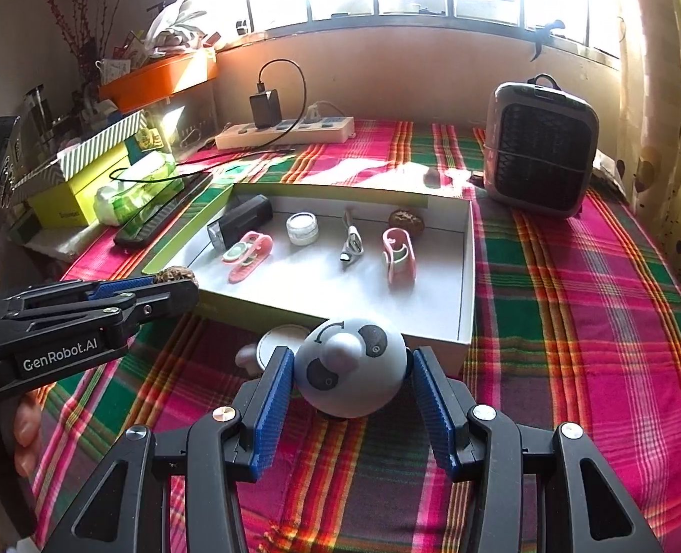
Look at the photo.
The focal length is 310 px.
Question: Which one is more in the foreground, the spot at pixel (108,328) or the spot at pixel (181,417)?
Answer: the spot at pixel (108,328)

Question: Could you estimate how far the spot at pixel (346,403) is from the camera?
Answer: 0.107 m

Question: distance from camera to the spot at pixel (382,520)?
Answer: 0.115 m

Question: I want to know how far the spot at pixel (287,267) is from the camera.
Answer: 0.251 m

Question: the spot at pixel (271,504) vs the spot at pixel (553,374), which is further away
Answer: the spot at pixel (553,374)

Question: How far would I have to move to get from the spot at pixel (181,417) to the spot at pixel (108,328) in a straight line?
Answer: 0.102 m

